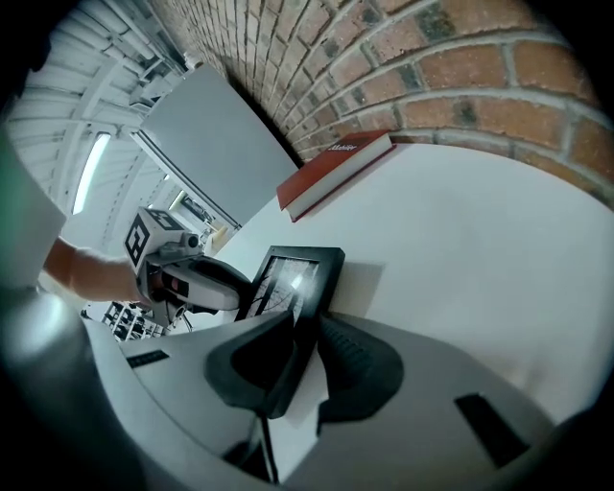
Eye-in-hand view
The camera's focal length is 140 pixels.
Question: Tell me how far it is between point (x=348, y=113) and point (x=295, y=275). (Unit: mm) A rough figure will do. Say it as you would aloud.
Answer: Three hundred eighty-three millimetres

Question: Tell me how far it is between point (x=327, y=176) and point (x=229, y=208). (Unit: mm) A rough figure will do. Say it as you would aloud.
Answer: Seven hundred twenty-four millimetres

Question: Tell me how far it is between point (x=342, y=255) and point (x=392, y=246). (Unit: mm) A rough figure will do. Say it as you would aloud.
Answer: Forty-eight millimetres

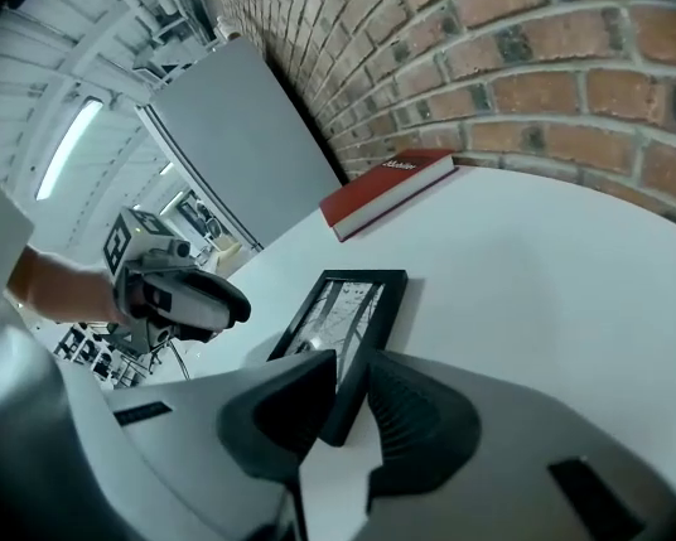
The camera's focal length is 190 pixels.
Question: Tell me how far it is between point (x=430, y=351) and point (x=399, y=96). (Unit: mm) A rough figure will do. Say it as you would aloud.
Answer: Four hundred forty-two millimetres

Question: Tell me how far it is between point (x=368, y=172) and point (x=244, y=177). (Unit: mm) A rough figure will do. Say it as you would aloud.
Answer: Five hundred ninety-seven millimetres

Question: Tell me how far it is between point (x=250, y=218) and point (x=247, y=358). (Unit: mm) A rough figure will do. Say it as you would aloud.
Answer: Seven hundred twenty-six millimetres

